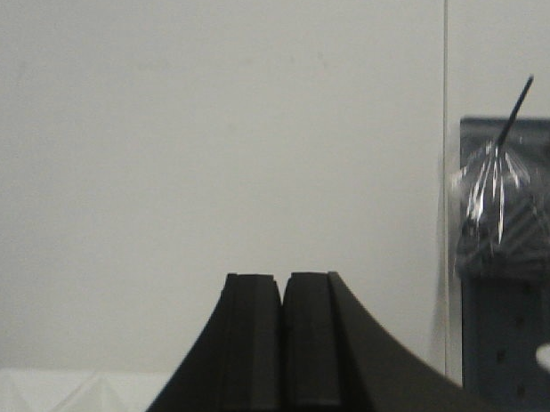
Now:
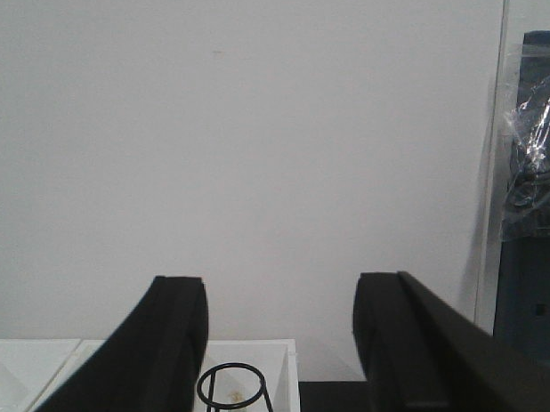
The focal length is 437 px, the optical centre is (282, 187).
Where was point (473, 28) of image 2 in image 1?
[421, 119]
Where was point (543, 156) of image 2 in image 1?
[481, 208]
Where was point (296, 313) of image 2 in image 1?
hidden
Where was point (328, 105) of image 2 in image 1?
[313, 173]
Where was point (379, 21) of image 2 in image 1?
[350, 113]
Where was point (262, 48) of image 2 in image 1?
[262, 129]
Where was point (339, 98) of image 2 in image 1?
[321, 168]
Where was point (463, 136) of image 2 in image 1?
[420, 200]
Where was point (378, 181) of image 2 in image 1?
[354, 234]
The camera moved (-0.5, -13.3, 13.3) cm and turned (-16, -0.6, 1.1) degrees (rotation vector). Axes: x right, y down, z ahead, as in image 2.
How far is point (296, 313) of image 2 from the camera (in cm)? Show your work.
Match in image 1: hidden, so can't triangulate
Depth by eye: about 71.5 cm
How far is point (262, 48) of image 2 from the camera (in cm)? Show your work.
Match in image 1: (262, 129)
Lens distortion: small
Corrected for the turn = (262, 129) rotated by (16, 0.6, -1.1) degrees = (263, -3)
Disparity in y = -3 - 48 = -51 px
Pixels from centre = -3 - 187 = -190 px
Depth = (focal length * move down - pixels from centre * move ahead) / disparity = (437 * (-13.3) - (-190) * 13.3) / (-51) = (-5812.1 - (-2527)) / (-51) = -3285.1 / (-51) = 64.4 cm
